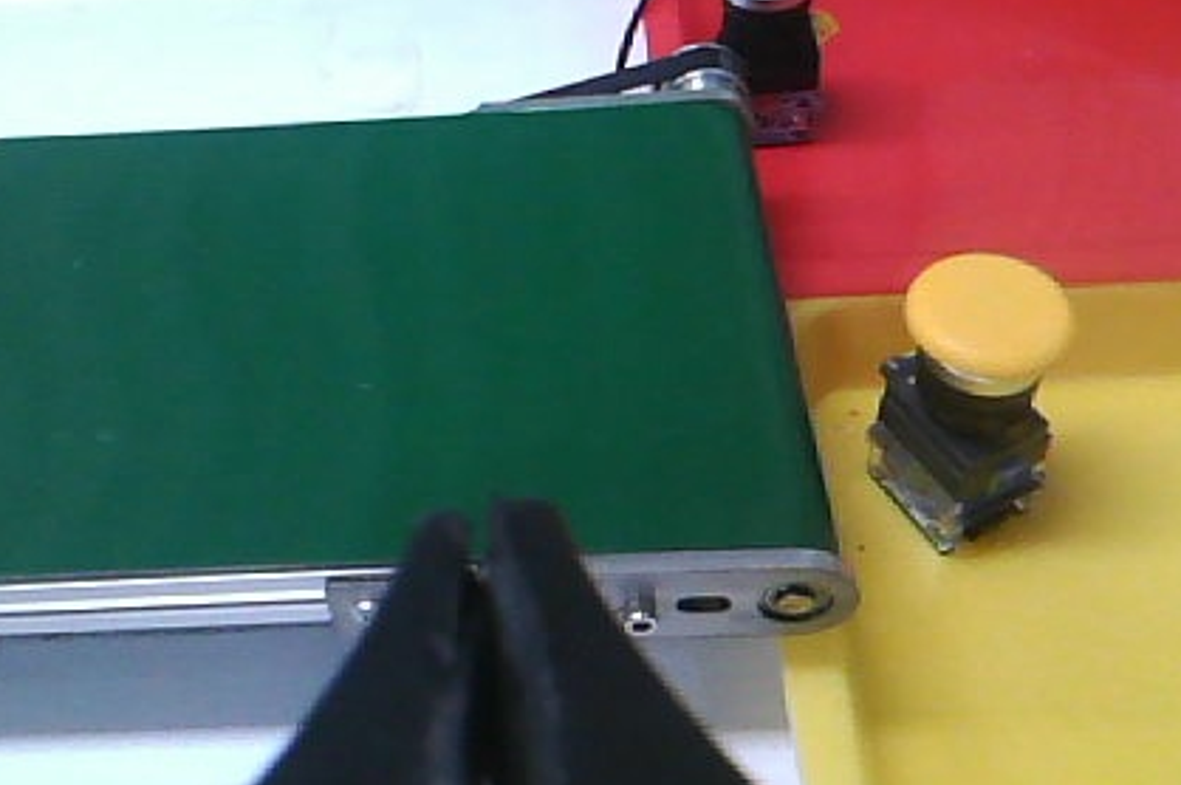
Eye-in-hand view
Q: Can I get the width of the yellow button? (Unit: cm)
A: 3.5 centimetres
Q: How far from the camera would you say the yellow button is? (Unit: cm)
A: 32.7 centimetres
Q: Quick one: depth of the red tray at (1106, 60)? (Unit: cm)
A: 50.1 centimetres
Q: How far apart, point to point, are the red tray at (1106, 60) and the yellow button at (984, 312)? (Unit: cm)
A: 22.0 centimetres
